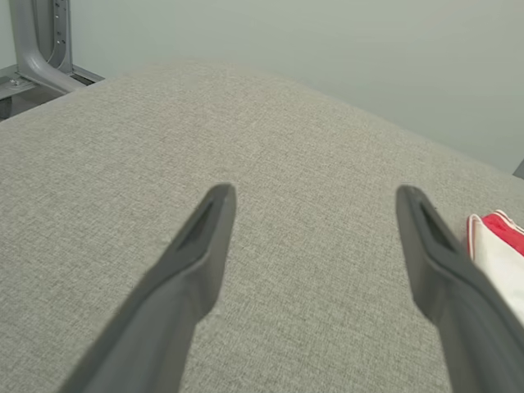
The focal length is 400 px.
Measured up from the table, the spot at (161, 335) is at 4.8 inches.
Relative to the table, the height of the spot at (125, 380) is 4.8 inches.
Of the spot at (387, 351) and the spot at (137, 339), the spot at (137, 339) is higher.
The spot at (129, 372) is 4.8 inches above the table.
